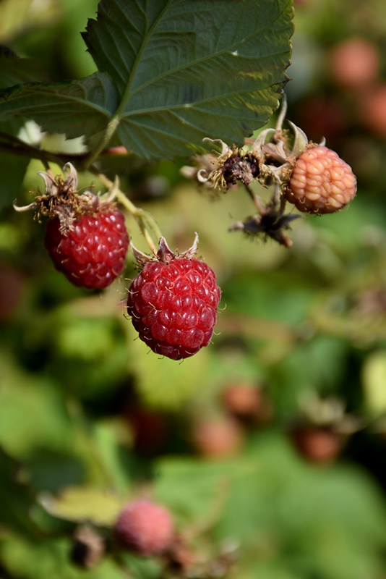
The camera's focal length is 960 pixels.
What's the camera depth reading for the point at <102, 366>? Relative to the camera, the point at <102, 366> sits at a depth of 13.3 inches.
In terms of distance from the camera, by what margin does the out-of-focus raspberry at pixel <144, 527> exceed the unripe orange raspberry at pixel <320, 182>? The out-of-focus raspberry at pixel <144, 527> is more remote from the camera than the unripe orange raspberry at pixel <320, 182> by 3.4 inches.
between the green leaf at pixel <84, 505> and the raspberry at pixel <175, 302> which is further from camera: From the camera's viewpoint, the farther of the green leaf at pixel <84, 505> and the raspberry at pixel <175, 302> is the green leaf.
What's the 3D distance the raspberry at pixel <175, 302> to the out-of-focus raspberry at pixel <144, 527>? The raspberry at pixel <175, 302> and the out-of-focus raspberry at pixel <144, 527> are 4.1 inches apart.
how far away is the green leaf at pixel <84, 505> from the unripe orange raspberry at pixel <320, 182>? The green leaf at pixel <84, 505> lies at a distance from the unripe orange raspberry at pixel <320, 182> of about 5.6 inches.
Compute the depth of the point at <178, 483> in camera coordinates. By my estimate, the point at <178, 483> is 13.9 inches from the camera.
